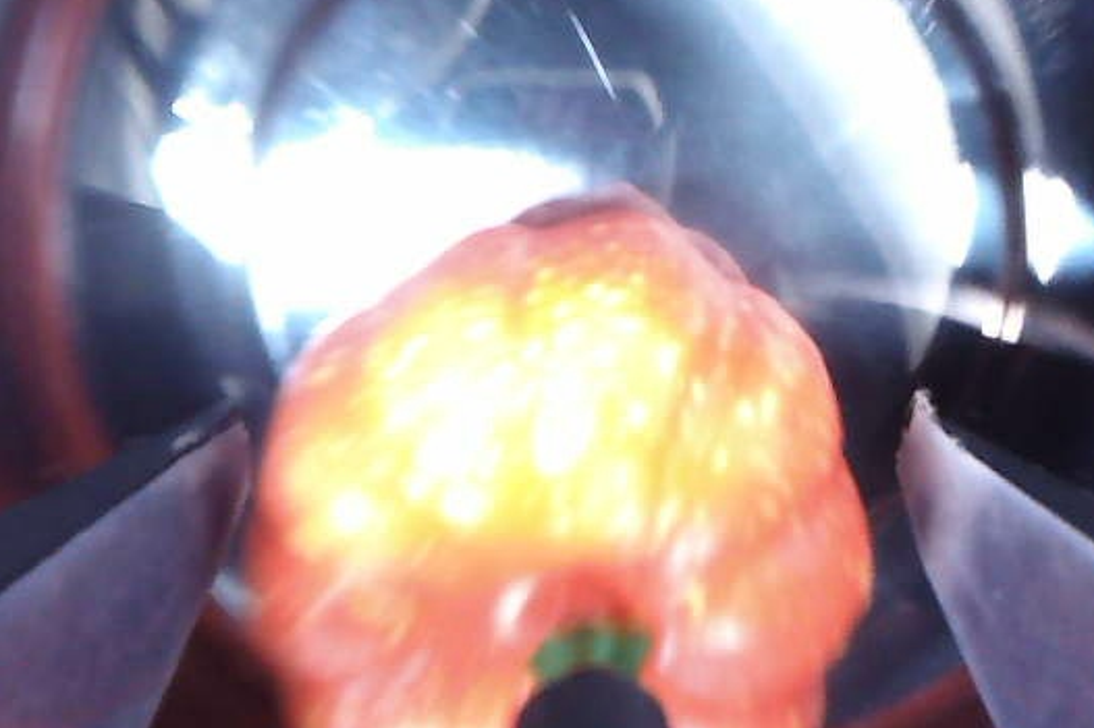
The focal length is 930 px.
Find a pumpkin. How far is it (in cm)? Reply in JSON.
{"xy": [561, 461], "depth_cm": 9.7}
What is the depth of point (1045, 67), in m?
0.16
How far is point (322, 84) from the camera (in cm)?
16.5
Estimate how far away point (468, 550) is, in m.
0.10
